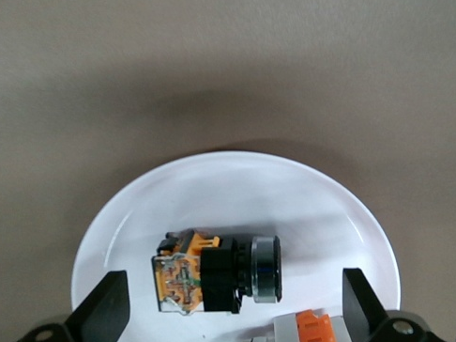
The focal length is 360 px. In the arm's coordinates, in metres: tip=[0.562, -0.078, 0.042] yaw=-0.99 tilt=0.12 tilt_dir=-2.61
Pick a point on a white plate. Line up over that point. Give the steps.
White plate: at (235, 191)
Going straight down, the gripper lands at: (240, 226)
Offset right in the image: about -0.002 m
Offset up in the image: about 0.023 m
Image right, in the arm's axes = (cos(yaw), sin(yaw)) = (cos(-0.99), sin(-0.99)) = (0.549, -0.836)
Image up, in the arm's axes = (-sin(yaw), cos(yaw)) = (0.836, 0.549)
Move = offset right * image right + offset up * image up = -0.002 * (0.549, -0.836) + 0.023 * (0.836, 0.549) = (0.018, 0.014) m
Goal = tip + move = (0.562, -0.078) + (0.018, 0.014) = (0.580, -0.064) m
Distance to move = sqrt(0.018^2 + 0.014^2) = 0.023 m
Lined up before the move (within 0.02 m)? 0.023 >= 0.02, so no
